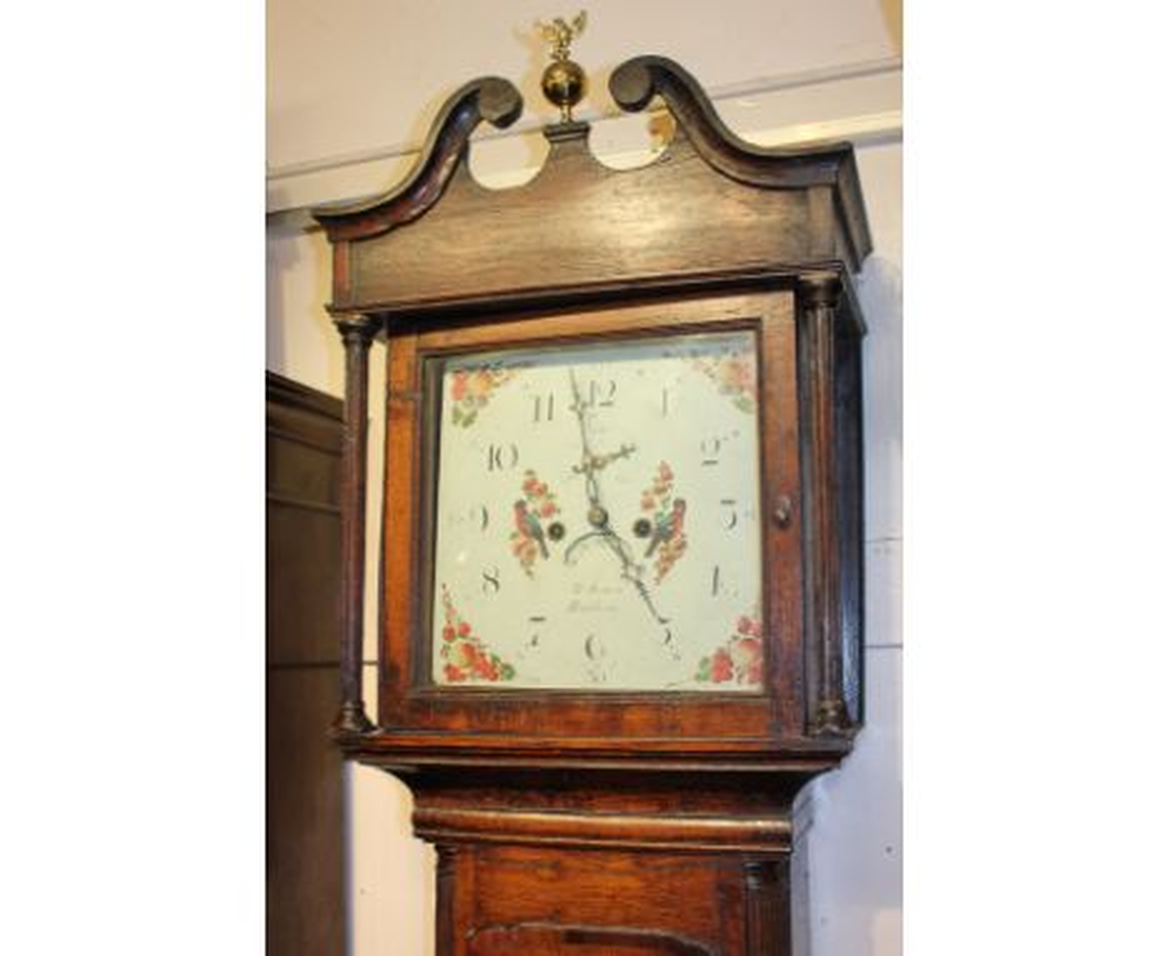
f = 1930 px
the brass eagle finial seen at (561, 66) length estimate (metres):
0.10
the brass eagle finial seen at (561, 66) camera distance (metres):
1.86
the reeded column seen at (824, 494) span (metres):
0.41
